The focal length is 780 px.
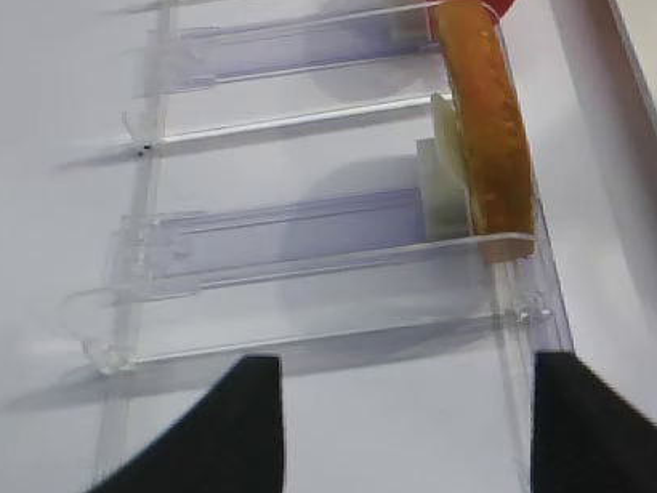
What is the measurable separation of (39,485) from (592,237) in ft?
0.805

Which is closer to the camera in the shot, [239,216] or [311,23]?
[239,216]

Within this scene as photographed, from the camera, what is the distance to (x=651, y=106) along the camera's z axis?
1.134 ft

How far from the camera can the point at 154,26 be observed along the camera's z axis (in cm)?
44.2

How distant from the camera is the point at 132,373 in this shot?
1.106 ft

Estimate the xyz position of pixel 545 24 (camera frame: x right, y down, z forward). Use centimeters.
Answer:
(11.3, -11.6, 40.0)

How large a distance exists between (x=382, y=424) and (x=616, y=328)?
0.333 feet

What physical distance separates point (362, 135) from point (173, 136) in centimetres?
9.4

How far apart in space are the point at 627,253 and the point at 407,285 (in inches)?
3.73

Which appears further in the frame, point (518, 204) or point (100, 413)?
point (100, 413)

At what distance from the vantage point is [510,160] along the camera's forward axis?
0.259m

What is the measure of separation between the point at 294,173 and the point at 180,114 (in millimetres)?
75

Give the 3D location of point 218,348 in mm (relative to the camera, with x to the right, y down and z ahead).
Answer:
(-45, 42, 333)

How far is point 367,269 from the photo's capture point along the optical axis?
1.114 ft

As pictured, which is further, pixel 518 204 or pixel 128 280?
pixel 128 280

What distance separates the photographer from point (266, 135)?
0.388 m

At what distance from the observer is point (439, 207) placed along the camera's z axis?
0.309 m

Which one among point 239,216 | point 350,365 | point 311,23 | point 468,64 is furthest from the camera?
point 311,23

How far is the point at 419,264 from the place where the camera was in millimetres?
337

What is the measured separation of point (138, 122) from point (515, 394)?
0.230 m

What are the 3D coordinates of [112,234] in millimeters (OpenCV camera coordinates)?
(-99, -6, 375)

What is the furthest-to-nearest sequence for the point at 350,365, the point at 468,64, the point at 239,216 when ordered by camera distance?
the point at 239,216 → the point at 350,365 → the point at 468,64

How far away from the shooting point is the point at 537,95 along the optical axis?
0.377 meters
